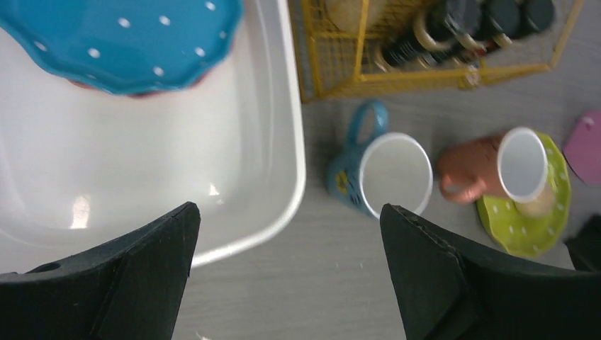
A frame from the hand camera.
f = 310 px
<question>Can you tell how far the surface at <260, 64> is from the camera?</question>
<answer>30.0 cm</answer>
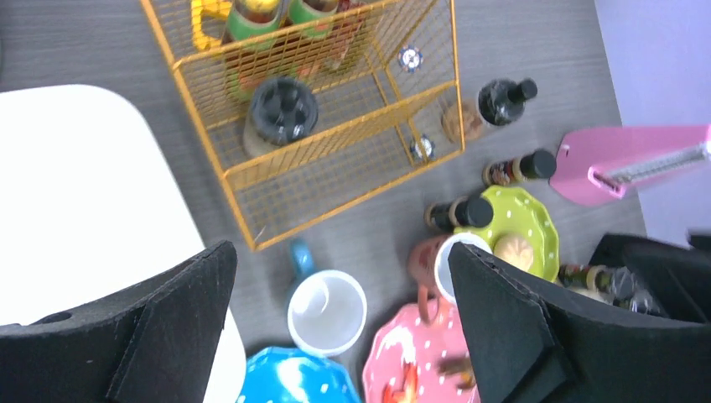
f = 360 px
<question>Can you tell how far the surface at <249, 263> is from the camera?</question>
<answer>44.6 cm</answer>
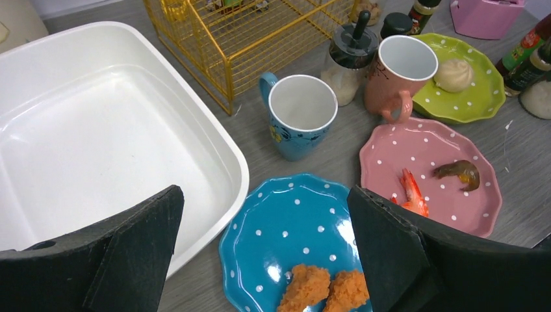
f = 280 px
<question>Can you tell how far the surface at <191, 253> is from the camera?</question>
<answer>26.5 cm</answer>
